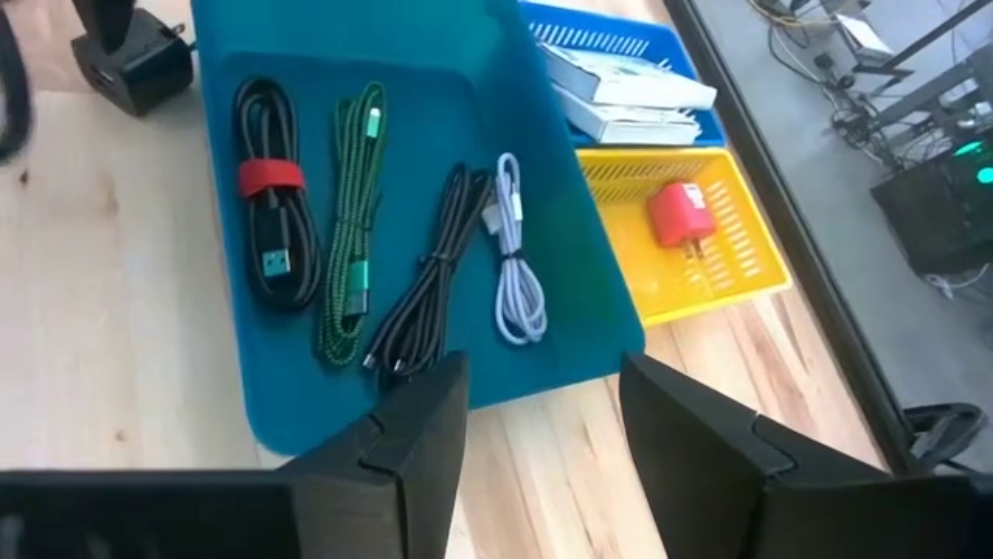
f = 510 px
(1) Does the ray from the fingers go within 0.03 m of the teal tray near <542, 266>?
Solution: no
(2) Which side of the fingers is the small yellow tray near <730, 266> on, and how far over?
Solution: Best guess: 16.6 cm to the right.
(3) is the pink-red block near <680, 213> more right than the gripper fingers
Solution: yes
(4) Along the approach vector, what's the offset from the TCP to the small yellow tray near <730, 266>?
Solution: Close to 27.2 cm.
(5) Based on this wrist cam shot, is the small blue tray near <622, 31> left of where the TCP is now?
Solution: no
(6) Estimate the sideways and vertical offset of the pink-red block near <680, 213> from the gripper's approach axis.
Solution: The alignment correction needed for the pink-red block near <680, 213> in gripper coordinates is 12.5 cm to the right and 3.0 cm down.
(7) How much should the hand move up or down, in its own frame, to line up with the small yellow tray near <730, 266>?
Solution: You'd move 6.9 cm down.
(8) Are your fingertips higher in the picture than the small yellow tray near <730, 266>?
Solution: No.
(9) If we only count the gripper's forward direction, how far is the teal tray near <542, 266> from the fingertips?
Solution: Something like 21.5 cm.
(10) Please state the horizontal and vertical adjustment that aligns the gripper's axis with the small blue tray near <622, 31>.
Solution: Go 8.7 cm to the right and 10.1 cm up.
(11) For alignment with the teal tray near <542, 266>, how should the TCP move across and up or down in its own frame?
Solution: The alignment correction needed for the teal tray near <542, 266> in the gripper frame is 1.7 cm to the right and 5.0 cm down.
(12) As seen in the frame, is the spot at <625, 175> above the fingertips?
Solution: Yes.
